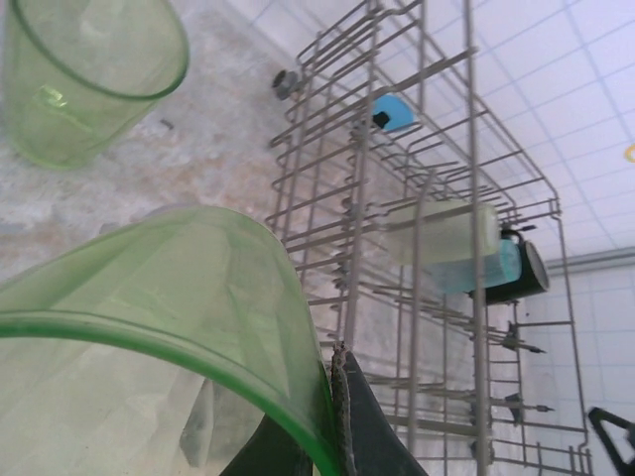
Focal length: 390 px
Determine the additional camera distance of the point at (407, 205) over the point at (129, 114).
0.26 m
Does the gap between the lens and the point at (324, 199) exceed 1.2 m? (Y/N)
N
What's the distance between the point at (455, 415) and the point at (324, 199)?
0.38 m
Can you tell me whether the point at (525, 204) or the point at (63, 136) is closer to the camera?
The point at (63, 136)
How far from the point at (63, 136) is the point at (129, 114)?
0.05 m
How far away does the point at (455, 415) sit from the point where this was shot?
0.58 m
